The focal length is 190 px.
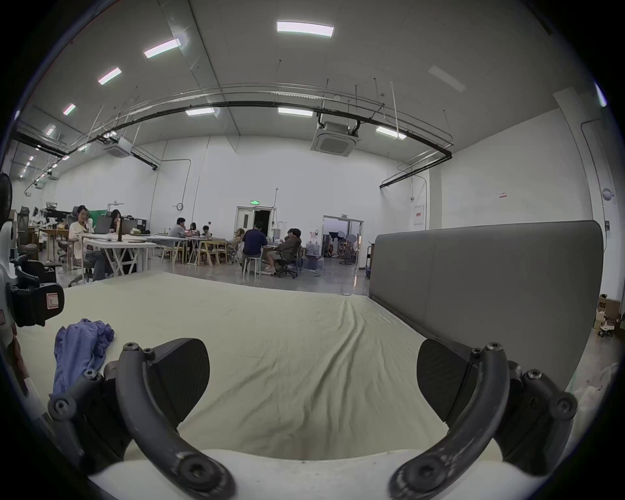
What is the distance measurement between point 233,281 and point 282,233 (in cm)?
401.0

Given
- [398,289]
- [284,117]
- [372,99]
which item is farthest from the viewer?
[284,117]

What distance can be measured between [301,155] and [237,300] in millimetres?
7422

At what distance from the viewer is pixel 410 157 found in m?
6.91

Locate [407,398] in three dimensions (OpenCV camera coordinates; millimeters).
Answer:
(252, 392, 342)

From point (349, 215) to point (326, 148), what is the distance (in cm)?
370.3

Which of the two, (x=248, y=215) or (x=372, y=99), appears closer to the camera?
(x=372, y=99)

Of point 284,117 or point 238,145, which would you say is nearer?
point 284,117

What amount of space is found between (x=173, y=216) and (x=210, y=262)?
4.14m

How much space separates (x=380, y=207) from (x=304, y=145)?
4257 millimetres

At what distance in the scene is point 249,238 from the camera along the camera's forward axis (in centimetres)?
401.5

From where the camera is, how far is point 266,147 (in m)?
6.87

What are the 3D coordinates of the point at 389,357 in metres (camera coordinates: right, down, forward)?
(0.277, 0.389, 0.558)

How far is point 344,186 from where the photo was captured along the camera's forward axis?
24.394 ft

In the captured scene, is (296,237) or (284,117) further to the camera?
(284,117)

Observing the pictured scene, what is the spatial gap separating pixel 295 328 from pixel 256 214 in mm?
6821

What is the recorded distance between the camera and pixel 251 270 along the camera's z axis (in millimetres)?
4442

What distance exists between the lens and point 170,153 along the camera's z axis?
20.279 ft

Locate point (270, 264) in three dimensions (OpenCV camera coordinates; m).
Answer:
(-1.021, 0.355, 4.475)

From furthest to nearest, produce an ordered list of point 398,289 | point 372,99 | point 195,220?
1. point 195,220
2. point 372,99
3. point 398,289

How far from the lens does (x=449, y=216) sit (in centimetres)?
623.1

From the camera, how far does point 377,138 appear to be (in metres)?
6.13

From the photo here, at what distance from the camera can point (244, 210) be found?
6.94 meters
